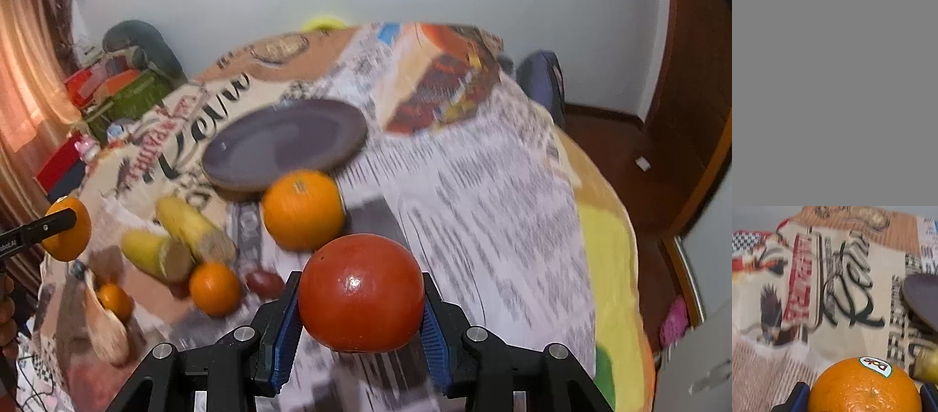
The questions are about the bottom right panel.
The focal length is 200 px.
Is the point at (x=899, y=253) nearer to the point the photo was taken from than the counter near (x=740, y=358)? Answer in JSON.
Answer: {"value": false}
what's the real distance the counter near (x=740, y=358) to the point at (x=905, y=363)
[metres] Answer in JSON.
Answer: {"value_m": 0.199}
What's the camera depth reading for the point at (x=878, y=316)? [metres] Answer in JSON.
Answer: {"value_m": 0.277}
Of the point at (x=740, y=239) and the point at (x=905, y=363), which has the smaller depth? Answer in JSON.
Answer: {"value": "point at (x=905, y=363)"}
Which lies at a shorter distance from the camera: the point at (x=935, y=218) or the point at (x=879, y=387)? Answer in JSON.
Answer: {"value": "point at (x=879, y=387)"}
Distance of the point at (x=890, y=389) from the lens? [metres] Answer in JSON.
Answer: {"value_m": 0.092}
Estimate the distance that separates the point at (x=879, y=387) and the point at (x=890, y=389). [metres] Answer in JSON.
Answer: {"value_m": 0.006}
